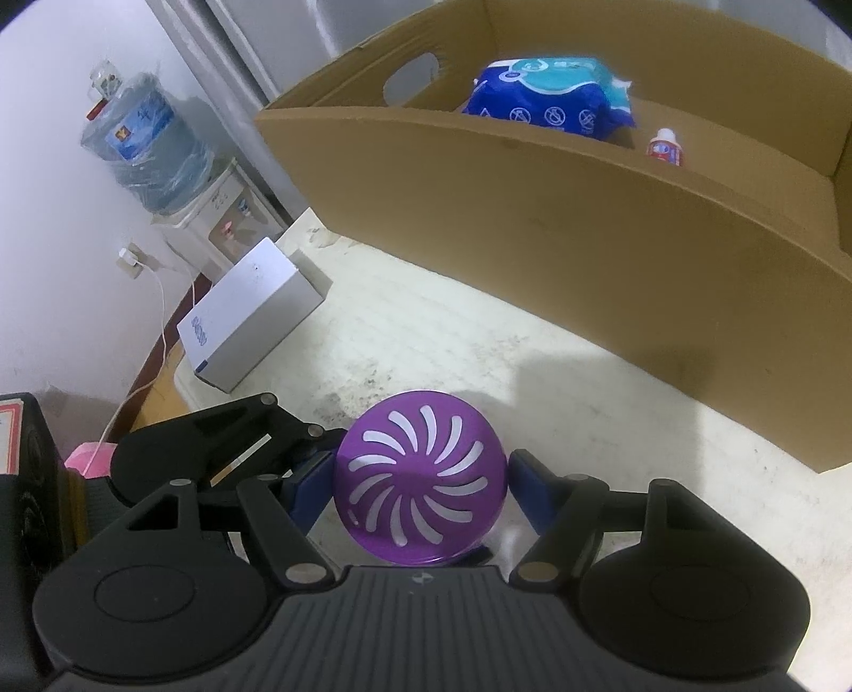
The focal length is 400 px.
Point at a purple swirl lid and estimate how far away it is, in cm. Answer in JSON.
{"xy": [421, 464], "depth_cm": 12.0}
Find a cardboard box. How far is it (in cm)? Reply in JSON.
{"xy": [711, 272], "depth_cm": 10.9}
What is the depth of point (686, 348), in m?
0.150
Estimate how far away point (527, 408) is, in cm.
19.7
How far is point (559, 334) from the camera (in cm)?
20.8
